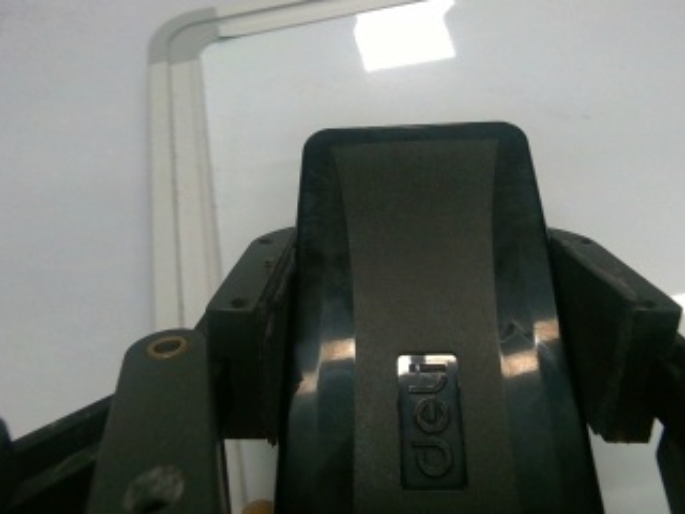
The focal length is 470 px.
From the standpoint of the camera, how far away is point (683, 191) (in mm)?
125

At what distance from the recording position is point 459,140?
3.91 inches

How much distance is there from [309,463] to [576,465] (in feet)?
0.134

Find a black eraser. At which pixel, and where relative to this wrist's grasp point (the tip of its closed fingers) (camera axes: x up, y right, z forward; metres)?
[420,322], offset (-0.009, -0.003, -0.031)

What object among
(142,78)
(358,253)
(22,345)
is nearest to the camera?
(358,253)

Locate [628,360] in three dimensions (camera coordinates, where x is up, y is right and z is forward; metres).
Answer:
(-0.015, 0.043, 0.066)

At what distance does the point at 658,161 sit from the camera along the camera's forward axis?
13.0 cm

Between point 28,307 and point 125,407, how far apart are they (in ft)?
0.317

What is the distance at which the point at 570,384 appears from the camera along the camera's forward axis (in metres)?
0.075

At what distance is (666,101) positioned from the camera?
0.139 meters

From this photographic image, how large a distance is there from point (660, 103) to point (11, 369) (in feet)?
0.661

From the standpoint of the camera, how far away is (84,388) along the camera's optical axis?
4.73 inches

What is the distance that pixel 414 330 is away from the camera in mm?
79

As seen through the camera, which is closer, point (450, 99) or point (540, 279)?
point (540, 279)

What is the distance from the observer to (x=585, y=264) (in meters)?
0.077

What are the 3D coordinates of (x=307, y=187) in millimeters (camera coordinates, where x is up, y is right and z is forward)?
(14, -7, 97)

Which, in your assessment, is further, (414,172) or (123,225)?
(123,225)
